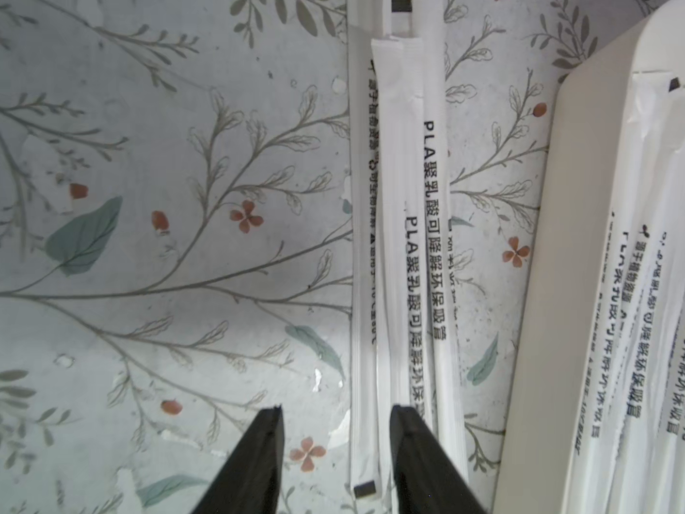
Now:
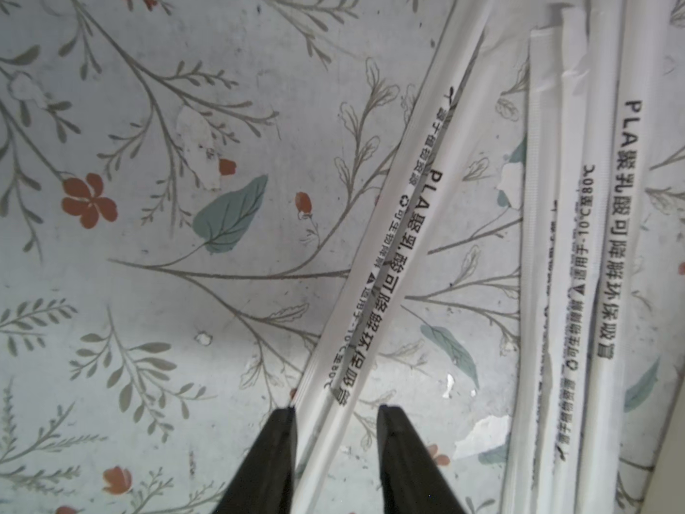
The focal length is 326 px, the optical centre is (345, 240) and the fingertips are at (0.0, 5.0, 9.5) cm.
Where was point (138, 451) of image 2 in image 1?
out of view
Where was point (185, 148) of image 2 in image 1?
[33, 174]
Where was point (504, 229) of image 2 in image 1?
[351, 233]
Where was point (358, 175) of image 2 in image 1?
[211, 193]
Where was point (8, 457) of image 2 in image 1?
out of view
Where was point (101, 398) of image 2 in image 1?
out of view
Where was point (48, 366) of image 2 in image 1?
out of view
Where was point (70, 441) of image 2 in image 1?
out of view
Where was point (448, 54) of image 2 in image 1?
[285, 83]
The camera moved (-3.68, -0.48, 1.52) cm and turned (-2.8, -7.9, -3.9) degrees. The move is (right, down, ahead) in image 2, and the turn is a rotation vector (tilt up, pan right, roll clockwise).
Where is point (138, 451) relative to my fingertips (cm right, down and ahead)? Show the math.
Match in image 1: out of view, so can't triangulate
Estimated depth ≈ 12.6 cm
Right of the camera ≈ -8.0 cm
Down from the camera ≈ 7.7 cm
From the fingertips = (right, down, depth) − fingertips = (-8.0, 7.7, 12.6) − (0.0, 5.0, 9.5) = (-8.0, 2.7, 3.1) cm
Between the fingers? no
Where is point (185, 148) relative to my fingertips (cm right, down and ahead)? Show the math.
Match in image 1: (33, 174)
Lens distortion: small
Without the rotation = (33, 174) rotated by (2.8, 7.9, 3.9) degrees = (112, 148)
Shift in x = 112 − 185 = -73 px
Pixels from centre = 112 − 345 = -233 px
Depth = (focal length × move right − pixels from centre × move ahead) ÷ shift = (326 × (-3.68) − (-233) × 1.52) ÷ (-73) = (-1199.68 − (-354.16)) ÷ (-73) = -845.52 ÷ (-73) = 11.6 cm
Right of the camera ≈ -5.7 cm
Down from the camera ≈ -3.1 cm
From the fingertips = (right, down, depth) − fingertips = (-5.7, -3.1, 11.6) − (0.0, 5.0, 9.5) = (-5.7, -8.1, 2.1) cm
Between the fingers? no
